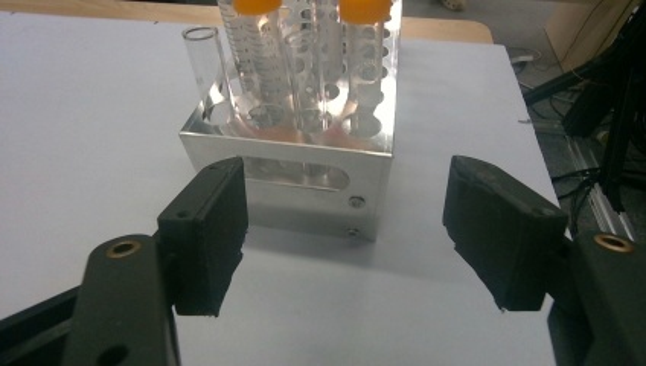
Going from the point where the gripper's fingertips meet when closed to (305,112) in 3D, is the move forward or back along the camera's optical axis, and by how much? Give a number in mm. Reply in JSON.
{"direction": "forward", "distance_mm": 52}

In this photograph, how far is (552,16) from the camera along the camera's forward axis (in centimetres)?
181.6

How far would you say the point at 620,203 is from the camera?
3.406 ft

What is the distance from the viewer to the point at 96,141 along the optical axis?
264 millimetres

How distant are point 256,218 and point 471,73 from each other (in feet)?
0.829

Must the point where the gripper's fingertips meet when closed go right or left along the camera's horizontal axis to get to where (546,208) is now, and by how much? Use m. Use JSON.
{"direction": "right", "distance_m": 0.039}

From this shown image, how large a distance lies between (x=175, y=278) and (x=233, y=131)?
0.097 meters

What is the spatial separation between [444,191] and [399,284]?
0.078 m

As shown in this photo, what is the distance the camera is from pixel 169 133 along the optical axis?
268 millimetres

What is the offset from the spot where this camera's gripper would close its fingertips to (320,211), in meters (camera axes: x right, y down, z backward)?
(-0.010, 0.009, -0.072)

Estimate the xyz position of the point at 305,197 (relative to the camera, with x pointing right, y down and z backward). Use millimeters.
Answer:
(-9, 8, -178)

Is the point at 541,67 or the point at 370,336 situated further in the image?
the point at 541,67

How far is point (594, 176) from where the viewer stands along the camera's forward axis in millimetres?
1102

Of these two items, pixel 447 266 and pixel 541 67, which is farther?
pixel 541 67

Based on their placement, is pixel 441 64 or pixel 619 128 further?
pixel 619 128

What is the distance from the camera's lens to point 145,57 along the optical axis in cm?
34.7

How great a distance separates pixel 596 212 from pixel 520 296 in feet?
4.215

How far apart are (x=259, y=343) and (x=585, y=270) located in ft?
0.476

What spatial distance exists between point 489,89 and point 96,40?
1.388 feet

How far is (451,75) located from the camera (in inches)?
12.51

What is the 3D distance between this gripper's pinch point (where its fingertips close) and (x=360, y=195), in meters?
0.057

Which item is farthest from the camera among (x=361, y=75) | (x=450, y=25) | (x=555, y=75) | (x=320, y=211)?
(x=555, y=75)

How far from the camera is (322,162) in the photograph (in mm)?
155

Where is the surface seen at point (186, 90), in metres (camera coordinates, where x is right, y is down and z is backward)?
(-0.126, -0.085, -0.306)

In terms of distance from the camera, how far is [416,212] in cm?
21.5

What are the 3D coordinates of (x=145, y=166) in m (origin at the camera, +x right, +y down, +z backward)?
(-0.131, -0.012, -0.244)

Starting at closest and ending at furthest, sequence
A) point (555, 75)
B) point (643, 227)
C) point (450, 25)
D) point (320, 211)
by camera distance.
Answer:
point (320, 211) → point (450, 25) → point (643, 227) → point (555, 75)
